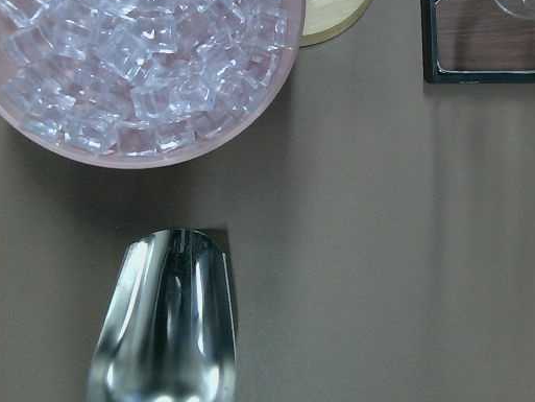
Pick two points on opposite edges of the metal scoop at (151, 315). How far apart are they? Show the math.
True size ≈ 8.5 cm
Edges: (106, 315), (232, 315)
Size in the image = 232 − 106 = 126 px
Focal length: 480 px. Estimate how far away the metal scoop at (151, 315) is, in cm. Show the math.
Depth = focal length × true size / size in the image = 480 × 8.5 / 126 = 32.4 cm
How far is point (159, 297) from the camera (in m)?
0.334
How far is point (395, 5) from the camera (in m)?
0.390
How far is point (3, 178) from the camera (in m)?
0.353
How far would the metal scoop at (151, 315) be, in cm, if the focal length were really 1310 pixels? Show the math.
Depth = focal length × true size / size in the image = 1310 × 8.5 / 126 = 88.4 cm
